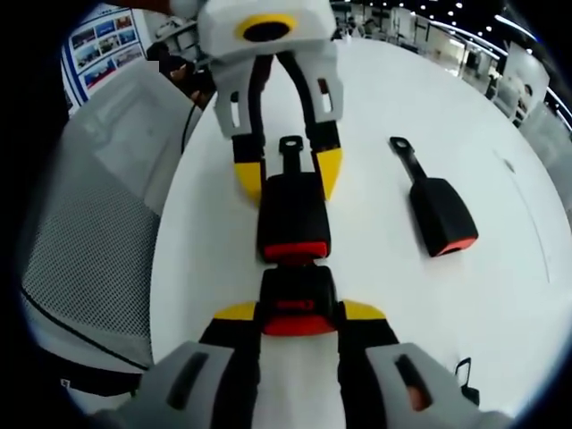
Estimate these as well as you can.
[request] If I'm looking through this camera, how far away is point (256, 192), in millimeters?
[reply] Depth: 155 mm.
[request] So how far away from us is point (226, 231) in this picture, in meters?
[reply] About 0.165 m.
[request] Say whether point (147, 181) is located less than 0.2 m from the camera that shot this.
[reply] nope
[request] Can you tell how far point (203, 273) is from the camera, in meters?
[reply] 0.147 m.
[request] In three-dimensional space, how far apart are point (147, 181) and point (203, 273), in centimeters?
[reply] My estimate is 25.9 cm.
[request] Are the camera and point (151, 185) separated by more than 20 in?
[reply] nope
